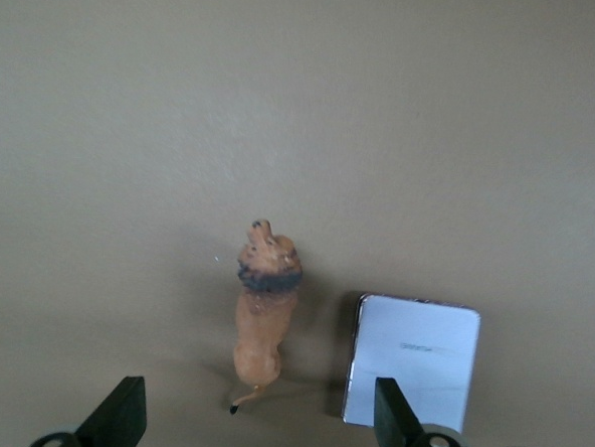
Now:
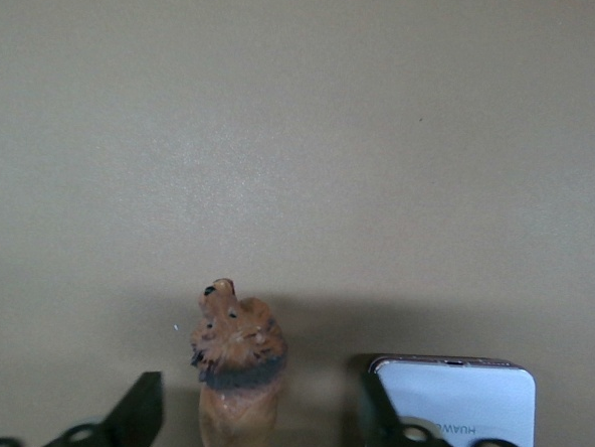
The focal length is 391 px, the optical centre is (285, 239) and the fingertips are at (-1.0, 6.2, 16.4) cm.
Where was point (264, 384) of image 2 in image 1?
[286, 292]
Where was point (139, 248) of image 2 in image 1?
[193, 197]
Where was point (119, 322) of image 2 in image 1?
[174, 251]
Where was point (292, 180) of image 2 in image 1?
[314, 154]
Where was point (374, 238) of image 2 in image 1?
[372, 204]
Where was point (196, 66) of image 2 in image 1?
[246, 57]
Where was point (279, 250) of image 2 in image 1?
[299, 207]
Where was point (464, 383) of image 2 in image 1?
[427, 315]
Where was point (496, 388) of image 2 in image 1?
[450, 321]
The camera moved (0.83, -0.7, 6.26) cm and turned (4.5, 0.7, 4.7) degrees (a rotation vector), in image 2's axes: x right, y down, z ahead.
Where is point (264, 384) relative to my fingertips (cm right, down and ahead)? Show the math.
Same point in image 1: (286, 292)
Lens distortion: small
With the camera's turn undone = (286, 292) rotated by (-4.5, -0.7, -4.7) degrees = (287, 324)
Parallax in y = 324 - 384 = -60 px
Pixels from centre = 324 - 239 = 85 px
Depth = (focal length * move down - pixels from centre * move ahead) / parallax = (391 * (-0.7) - 85 * 6.26) / (-60) = (-273.7 - 532.1) / (-60) = -805.8 / (-60) = 13.4 cm
Right of the camera = (x - centre x) * depth / focal length = (264 - 285) * 13.4 / 391 = -0.7 cm
Down from the camera = (y - centre y) * depth / focal length = (384 - 239) * 13.4 / 391 = 5.0 cm
Offset = (right, down, depth) - fingertips = (-0.7, 5.0, 13.4) - (-1.0, 6.2, 16.4) = (0.3, -1.2, -3.0) cm
If I closed now, would that point be between the fingertips? maybe
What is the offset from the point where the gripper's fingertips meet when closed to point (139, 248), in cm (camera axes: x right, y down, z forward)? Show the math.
Same point in image 1: (193, 197)
Lens distortion: small
With the camera's turn undone = (193, 197) rotated by (-4.5, -0.7, -4.7) degrees = (187, 236)
Parallax in x = 187 - 139 = 48 px
Pixels from centre = 187 - 285 = -98 px
Depth = (focal length * move right - pixels from centre * move ahead) / parallax = (391 * 0.83 - (-98) * 6.26) / 48 = (324.53 - (-613.48)) / 48 = 938.01 / 48 = 19.5 cm
Right of the camera = (x - centre x) * depth / focal length = (139 - 285) * 19.5 / 391 = -7.3 cm
Down from the camera = (y - centre y) * depth / focal length = (248 - 239) * 19.5 / 391 = 0.4 cm
Offset = (right, down, depth) - fingertips = (-7.3, 0.4, 19.5) - (-1.0, 6.2, 16.4) = (-6.3, -5.8, 3.1) cm
If I closed now, would that point be between the fingertips? no
